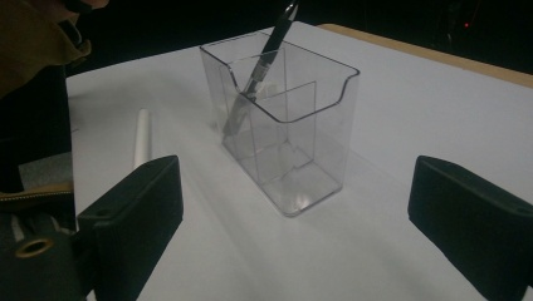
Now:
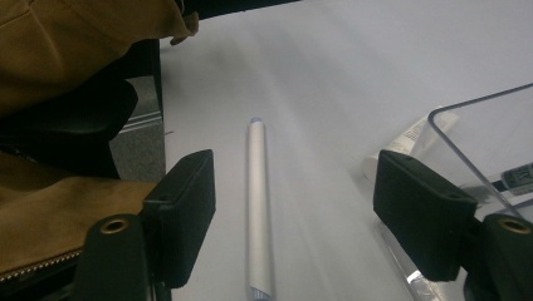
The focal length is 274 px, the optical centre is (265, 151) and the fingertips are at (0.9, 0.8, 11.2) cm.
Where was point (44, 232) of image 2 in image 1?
out of view
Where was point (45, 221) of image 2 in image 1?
out of view
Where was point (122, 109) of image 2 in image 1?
[30, 135]
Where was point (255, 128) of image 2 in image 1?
[142, 114]
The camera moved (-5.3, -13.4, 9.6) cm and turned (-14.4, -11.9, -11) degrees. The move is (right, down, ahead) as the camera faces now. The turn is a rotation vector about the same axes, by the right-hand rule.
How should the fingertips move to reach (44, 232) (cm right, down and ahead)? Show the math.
In image 1: out of view, so can't triangulate
Estimated depth: about 18.6 cm
Right of the camera: about -15.2 cm
Down from the camera: about 5.6 cm
From the fingertips = (right, down, depth) - fingertips = (-15.2, 5.6, 18.6) - (0.9, 0.8, 11.2) = (-16.1, 4.8, 7.4) cm
Between the fingers? no
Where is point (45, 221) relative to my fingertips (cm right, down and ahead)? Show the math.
In image 1: out of view, so can't triangulate
Estimated depth: about 19.2 cm
Right of the camera: about -15.6 cm
Down from the camera: about 5.0 cm
From the fingertips = (right, down, depth) - fingertips = (-15.6, 5.0, 19.2) - (0.9, 0.8, 11.2) = (-16.5, 4.2, 8.0) cm
Between the fingers? no
